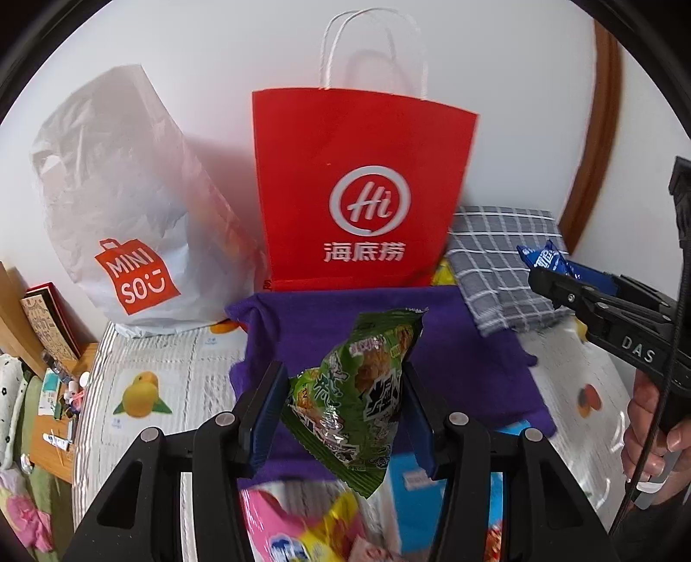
### Say whether the spot at (x=165, y=418) is located less than 6.6 inches from the camera that shot this.
no

### Quick one: the spot at (x=353, y=389) nearer the lens than the spot at (x=247, y=195)?
yes

### Is it the spot at (x=523, y=201) or the spot at (x=527, y=350) that's closer to the camera?
the spot at (x=527, y=350)

### Quick check: how far is the spot at (x=353, y=389) from the spot at (x=165, y=418)?
10.5 inches

### Work out how far the spot at (x=400, y=266) is from the camera's viewpoint.
13.1 inches

### distance camera the spot at (x=335, y=75)
10.1 inches

